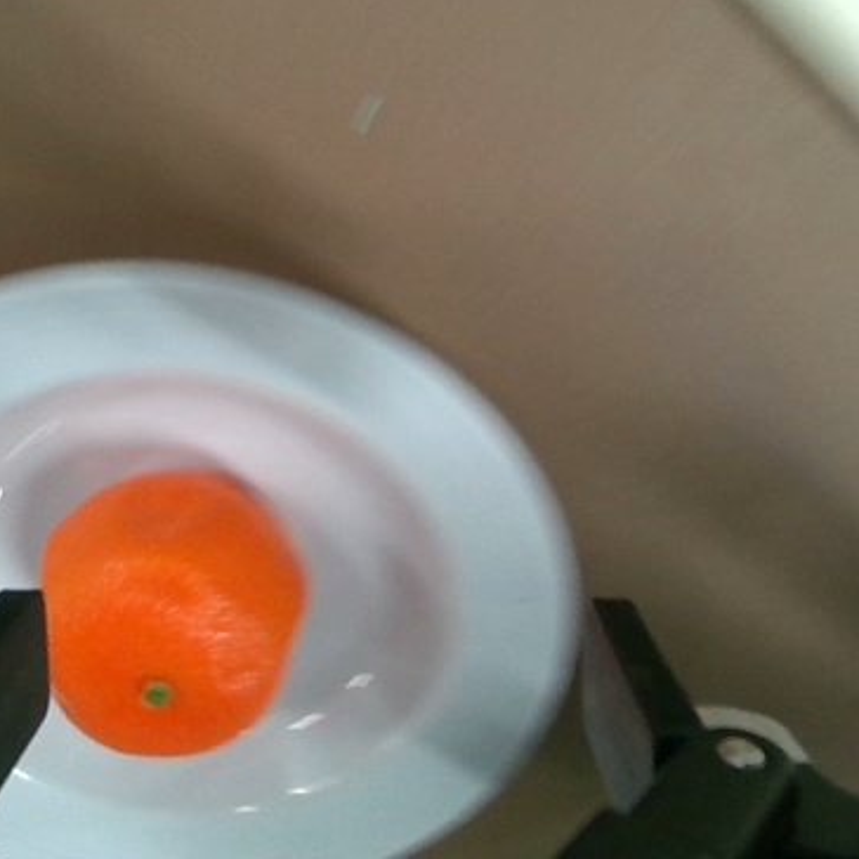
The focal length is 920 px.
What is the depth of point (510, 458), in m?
0.229
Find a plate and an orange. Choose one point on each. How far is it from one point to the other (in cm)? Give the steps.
Plate: at (46, 385), depth ≈ 23.0 cm
Orange: at (171, 574), depth ≈ 21.9 cm
Gap across the image ≈ 5.6 cm
Depth gap = 23.0 - 21.9 = 1.1 cm
Total distance = √(gap across the image² + depth gap²) = √(5.6² + 1.1²) = 5.7 cm
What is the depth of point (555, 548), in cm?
23.8
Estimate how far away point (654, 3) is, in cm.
21.3
